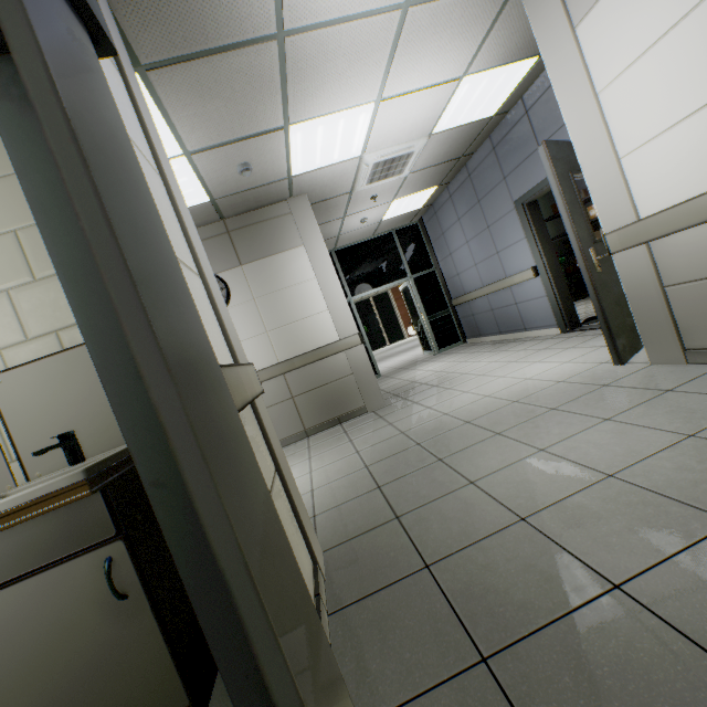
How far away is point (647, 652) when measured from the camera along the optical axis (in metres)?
0.95

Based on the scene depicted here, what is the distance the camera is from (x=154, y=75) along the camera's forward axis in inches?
97.4

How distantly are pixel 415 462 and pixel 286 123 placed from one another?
11.2 feet

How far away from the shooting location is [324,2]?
2416 millimetres

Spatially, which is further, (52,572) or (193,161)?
(193,161)

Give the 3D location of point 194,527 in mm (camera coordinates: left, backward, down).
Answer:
(439, -979, 482)

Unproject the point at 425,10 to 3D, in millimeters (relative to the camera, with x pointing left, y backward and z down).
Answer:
(-570, -2787, -2704)

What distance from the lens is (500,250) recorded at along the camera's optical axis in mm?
6254

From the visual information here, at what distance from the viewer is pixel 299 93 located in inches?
124

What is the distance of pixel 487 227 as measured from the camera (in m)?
6.37

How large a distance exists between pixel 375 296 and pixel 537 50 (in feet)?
60.3

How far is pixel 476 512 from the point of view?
184 centimetres

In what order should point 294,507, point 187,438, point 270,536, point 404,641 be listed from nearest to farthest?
point 187,438 < point 270,536 < point 404,641 < point 294,507

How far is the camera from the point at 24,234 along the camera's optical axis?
165cm

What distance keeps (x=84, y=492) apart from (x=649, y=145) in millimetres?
3627

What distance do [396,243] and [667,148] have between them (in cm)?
666

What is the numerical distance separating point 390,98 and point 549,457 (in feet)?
12.3

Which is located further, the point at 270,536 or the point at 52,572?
the point at 52,572

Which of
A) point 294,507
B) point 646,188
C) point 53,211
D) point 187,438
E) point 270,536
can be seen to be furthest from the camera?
point 646,188

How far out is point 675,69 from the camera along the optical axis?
2123mm

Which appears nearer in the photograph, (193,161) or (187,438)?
(187,438)

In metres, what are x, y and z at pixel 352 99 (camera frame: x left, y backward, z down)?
(0.01, -3.50, -2.51)

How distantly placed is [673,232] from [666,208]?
17 centimetres
